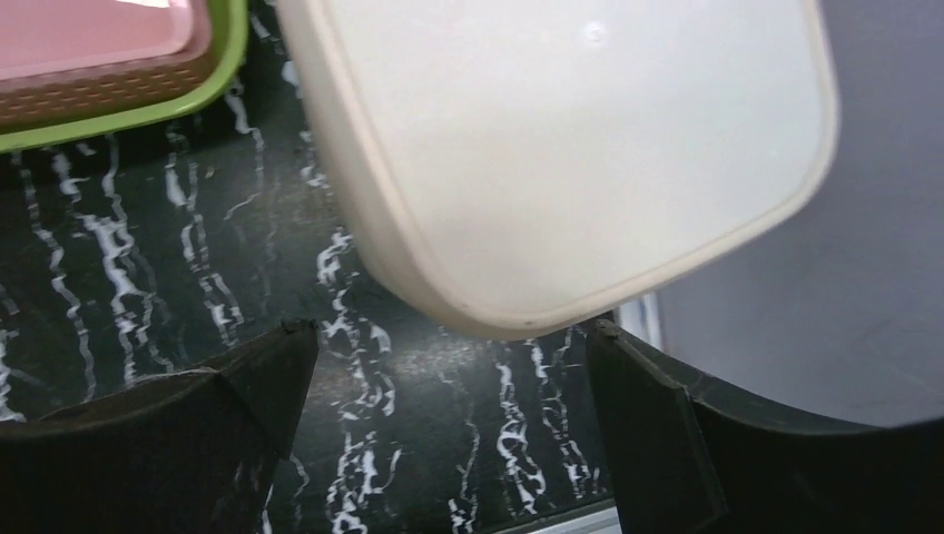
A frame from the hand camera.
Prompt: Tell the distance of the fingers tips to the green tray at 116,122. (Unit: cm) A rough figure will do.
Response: Approx. 27 centimetres

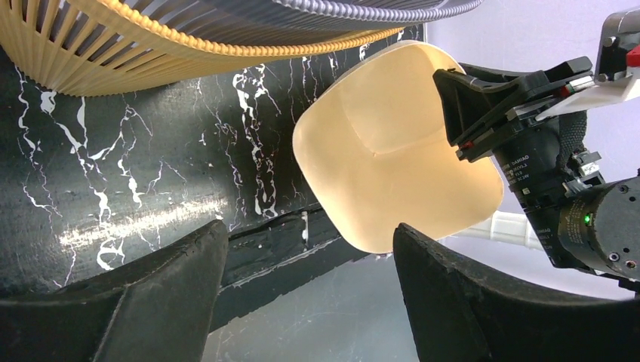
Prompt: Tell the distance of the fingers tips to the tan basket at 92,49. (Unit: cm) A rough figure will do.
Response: Approx. 13 centimetres

